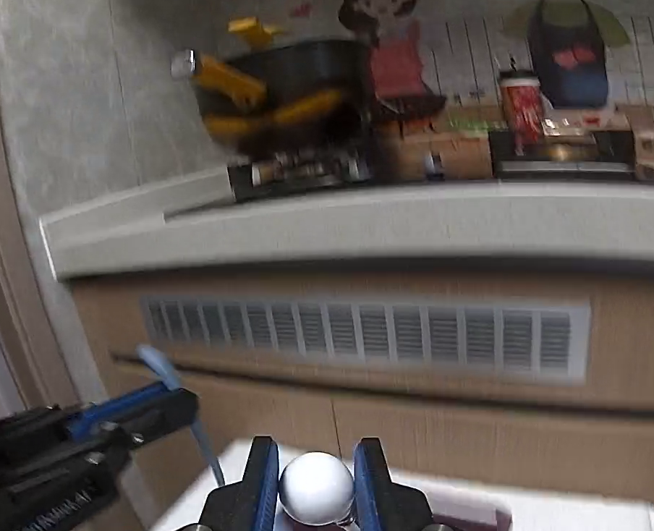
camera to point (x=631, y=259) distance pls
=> 32.0 centimeters.
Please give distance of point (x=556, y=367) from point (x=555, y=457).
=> 10.9 centimeters.
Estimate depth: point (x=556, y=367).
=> 37.5 centimeters.
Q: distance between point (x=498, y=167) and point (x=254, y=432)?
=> 49.0 centimeters.
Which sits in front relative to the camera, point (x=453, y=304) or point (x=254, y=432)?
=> Point (x=453, y=304).
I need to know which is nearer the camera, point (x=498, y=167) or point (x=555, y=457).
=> Point (x=555, y=457).
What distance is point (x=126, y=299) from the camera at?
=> 63.3 centimeters.
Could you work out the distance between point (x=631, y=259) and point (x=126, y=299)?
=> 65.2 centimeters.
